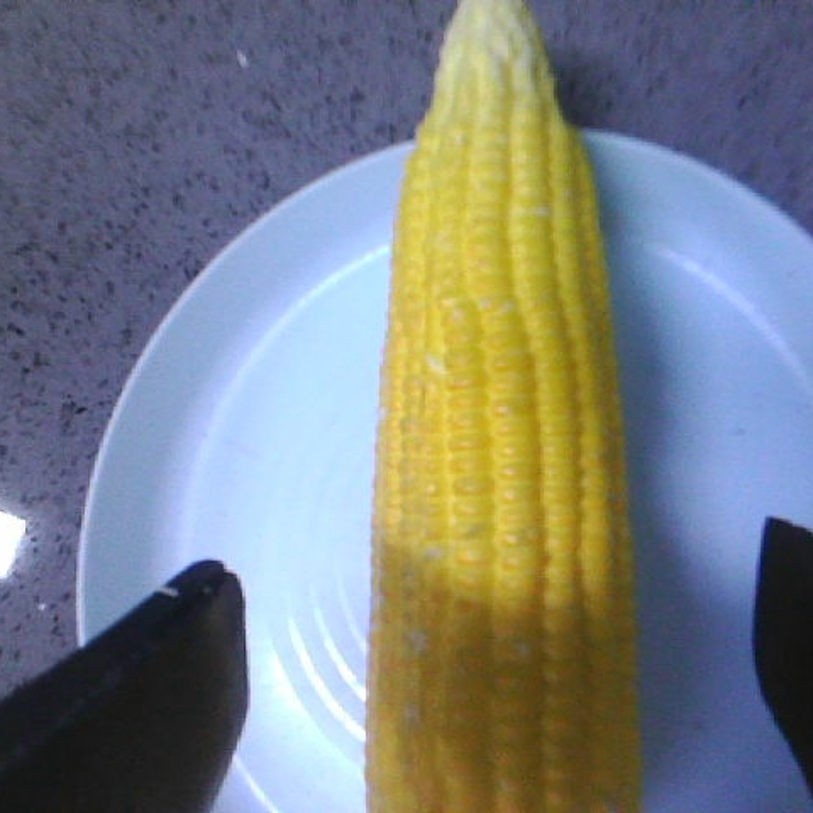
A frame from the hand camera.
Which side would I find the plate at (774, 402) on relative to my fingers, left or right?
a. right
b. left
a
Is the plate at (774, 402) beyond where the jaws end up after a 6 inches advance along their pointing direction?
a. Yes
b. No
b
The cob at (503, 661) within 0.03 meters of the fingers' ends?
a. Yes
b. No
a
